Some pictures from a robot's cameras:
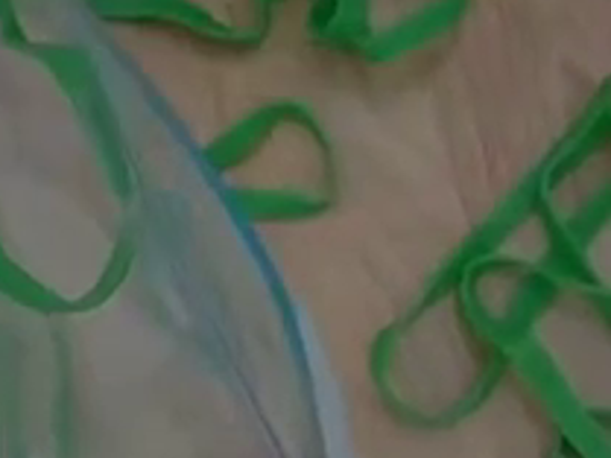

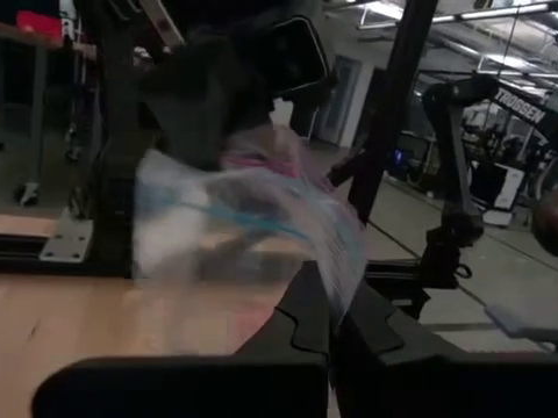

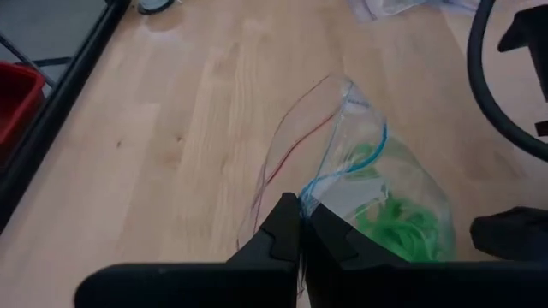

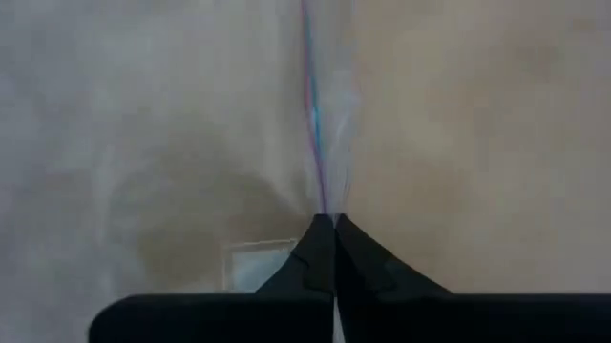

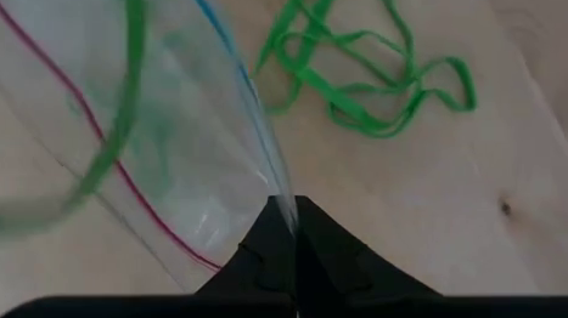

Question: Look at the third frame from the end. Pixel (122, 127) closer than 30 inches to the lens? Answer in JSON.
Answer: {"estimate": true}

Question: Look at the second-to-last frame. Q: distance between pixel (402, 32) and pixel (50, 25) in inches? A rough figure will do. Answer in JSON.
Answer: {"estimate_in": 5}

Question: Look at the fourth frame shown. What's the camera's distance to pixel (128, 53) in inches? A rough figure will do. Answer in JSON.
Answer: {"estimate_in": 5}

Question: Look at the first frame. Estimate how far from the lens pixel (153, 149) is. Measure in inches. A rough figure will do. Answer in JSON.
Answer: {"estimate_in": 8}

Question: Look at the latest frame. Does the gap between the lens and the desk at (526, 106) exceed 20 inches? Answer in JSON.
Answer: {"estimate": false}

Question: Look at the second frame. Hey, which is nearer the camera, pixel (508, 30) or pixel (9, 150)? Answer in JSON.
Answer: {"estimate": "pixel (9, 150)"}

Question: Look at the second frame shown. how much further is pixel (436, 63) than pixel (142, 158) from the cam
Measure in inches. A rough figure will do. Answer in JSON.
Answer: {"estimate_in": 169}

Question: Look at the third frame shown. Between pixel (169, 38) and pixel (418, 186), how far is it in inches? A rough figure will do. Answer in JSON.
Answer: {"estimate_in": 15}

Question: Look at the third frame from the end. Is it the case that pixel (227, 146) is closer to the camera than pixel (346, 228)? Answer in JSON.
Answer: {"estimate": false}

